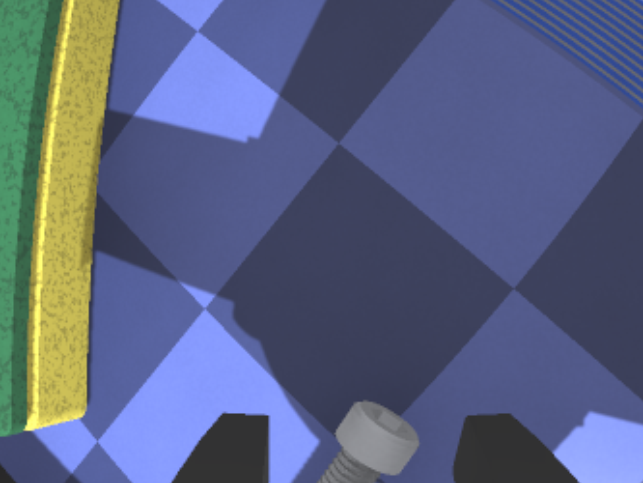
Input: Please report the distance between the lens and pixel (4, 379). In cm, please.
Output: 9.4 cm
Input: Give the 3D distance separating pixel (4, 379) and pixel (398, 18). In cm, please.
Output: 9.5 cm
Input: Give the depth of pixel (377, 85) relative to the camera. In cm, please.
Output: 10.4 cm
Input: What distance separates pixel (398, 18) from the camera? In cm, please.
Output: 10.4 cm
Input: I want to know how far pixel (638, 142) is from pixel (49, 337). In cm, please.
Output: 10.9 cm
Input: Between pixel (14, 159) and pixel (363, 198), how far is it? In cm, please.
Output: 6.2 cm
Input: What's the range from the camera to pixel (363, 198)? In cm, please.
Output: 10.3 cm
